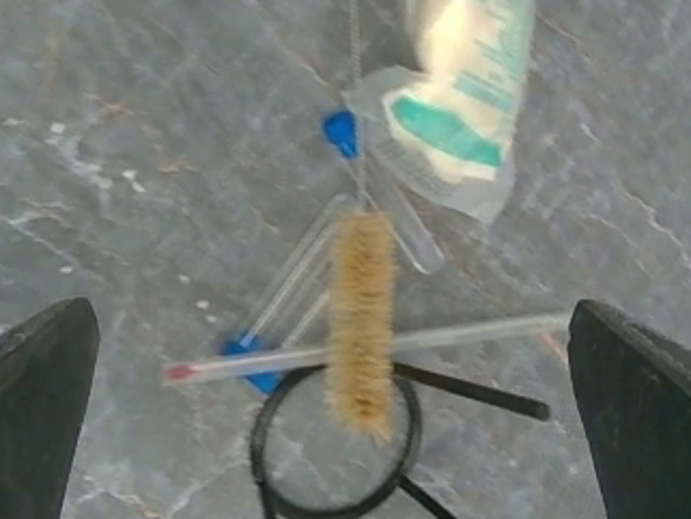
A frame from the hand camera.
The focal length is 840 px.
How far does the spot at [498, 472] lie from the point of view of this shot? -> 0.425 m
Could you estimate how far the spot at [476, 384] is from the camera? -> 0.406 m
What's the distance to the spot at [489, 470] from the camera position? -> 0.422 m
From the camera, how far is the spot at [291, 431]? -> 0.372 m
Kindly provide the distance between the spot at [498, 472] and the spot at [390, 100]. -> 0.207 m
